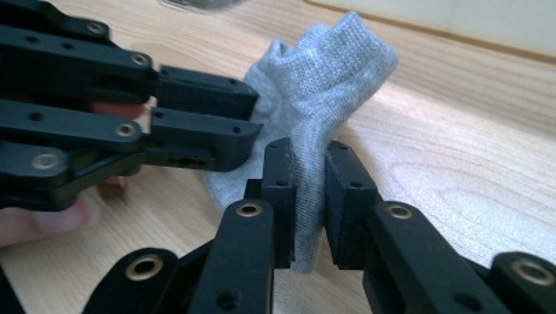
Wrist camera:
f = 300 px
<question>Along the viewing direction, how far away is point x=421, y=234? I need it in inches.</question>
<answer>2.4 in</answer>
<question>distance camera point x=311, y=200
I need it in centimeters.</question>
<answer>8.9 cm</answer>
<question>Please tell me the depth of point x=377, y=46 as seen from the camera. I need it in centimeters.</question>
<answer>8.9 cm</answer>
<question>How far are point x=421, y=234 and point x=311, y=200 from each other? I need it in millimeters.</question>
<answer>34 mm</answer>
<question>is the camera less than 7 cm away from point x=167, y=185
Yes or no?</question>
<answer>No</answer>
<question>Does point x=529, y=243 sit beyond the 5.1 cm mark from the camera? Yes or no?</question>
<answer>Yes</answer>
